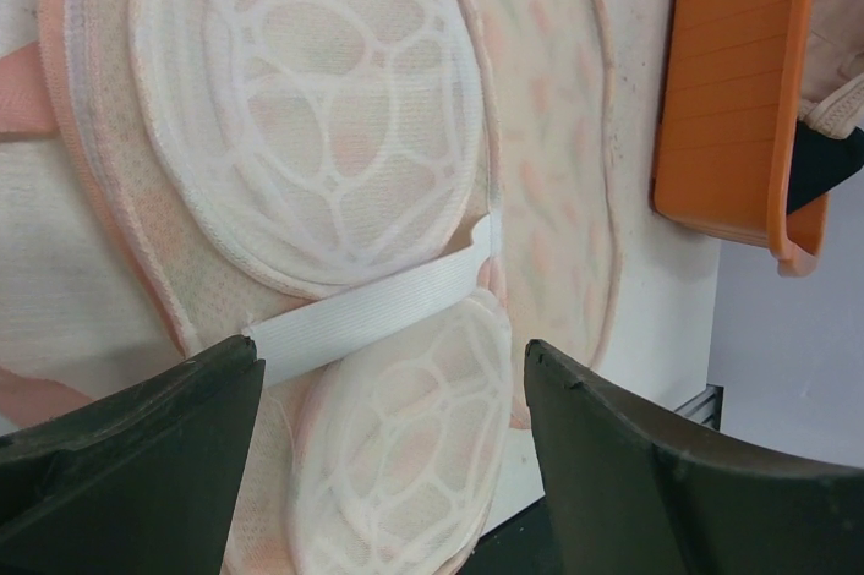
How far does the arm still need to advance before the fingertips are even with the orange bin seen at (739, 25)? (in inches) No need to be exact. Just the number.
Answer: 13
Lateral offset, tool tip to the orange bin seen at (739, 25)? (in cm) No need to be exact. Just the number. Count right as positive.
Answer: +26
